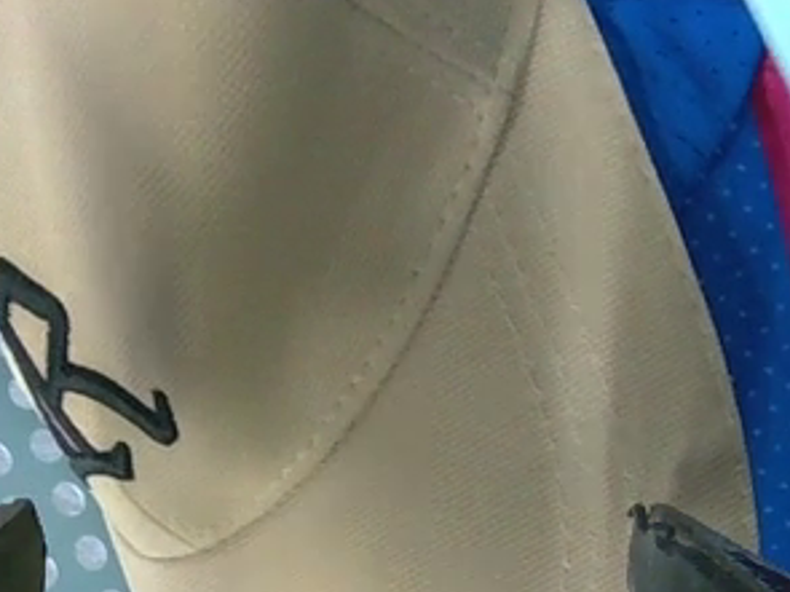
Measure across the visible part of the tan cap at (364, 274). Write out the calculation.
Physical span ≈ 10.0 cm
Endpoints: (37, 391), (653, 172)
Span in pixels = √((653 - 37)² + (391 - 172)²) = 654 px
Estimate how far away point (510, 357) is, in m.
0.15
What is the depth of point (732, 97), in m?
0.15
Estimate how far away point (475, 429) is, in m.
0.16
